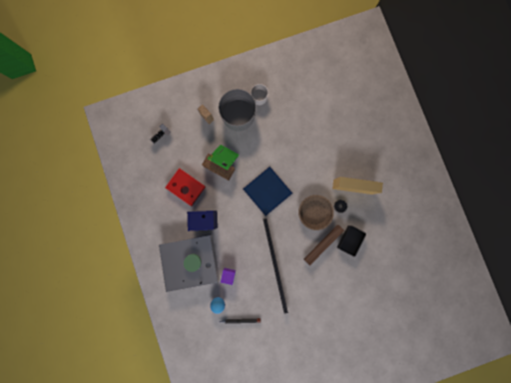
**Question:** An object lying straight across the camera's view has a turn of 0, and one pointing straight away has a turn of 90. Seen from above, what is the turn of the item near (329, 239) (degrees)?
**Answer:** 45

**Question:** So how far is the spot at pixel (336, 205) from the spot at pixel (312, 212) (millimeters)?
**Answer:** 68

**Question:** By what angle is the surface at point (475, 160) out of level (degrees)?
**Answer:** 90

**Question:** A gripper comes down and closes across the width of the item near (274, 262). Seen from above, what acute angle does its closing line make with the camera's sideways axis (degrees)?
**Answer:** 13

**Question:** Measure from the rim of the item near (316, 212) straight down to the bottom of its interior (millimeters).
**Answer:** 20

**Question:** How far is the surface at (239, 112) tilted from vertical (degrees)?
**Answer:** 90

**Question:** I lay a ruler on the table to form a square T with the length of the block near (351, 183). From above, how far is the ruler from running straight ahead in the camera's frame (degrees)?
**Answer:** 8

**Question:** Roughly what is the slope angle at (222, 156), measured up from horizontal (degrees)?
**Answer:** 44

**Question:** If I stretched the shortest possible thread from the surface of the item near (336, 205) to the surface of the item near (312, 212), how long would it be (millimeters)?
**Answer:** 10

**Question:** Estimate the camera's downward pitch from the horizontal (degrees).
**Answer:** 86

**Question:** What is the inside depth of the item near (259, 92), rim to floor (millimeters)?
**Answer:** 28

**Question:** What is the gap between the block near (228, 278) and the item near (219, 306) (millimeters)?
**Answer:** 42

